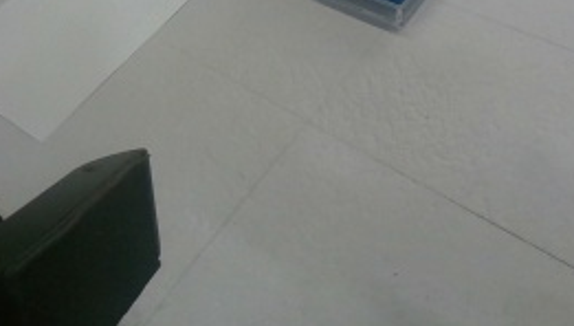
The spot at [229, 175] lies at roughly 20.7 centimeters from the camera.
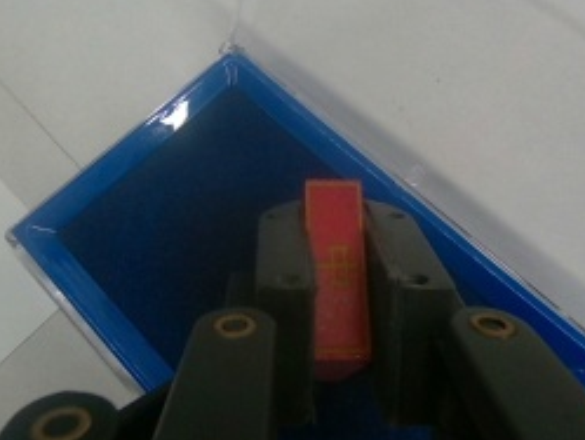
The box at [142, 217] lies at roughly 13.7 centimeters from the camera.
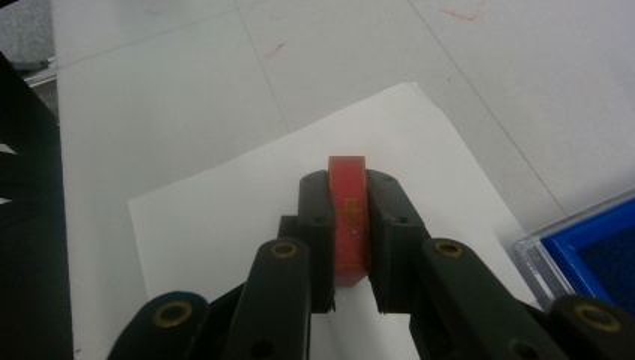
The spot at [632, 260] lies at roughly 11.0 centimeters from the camera.
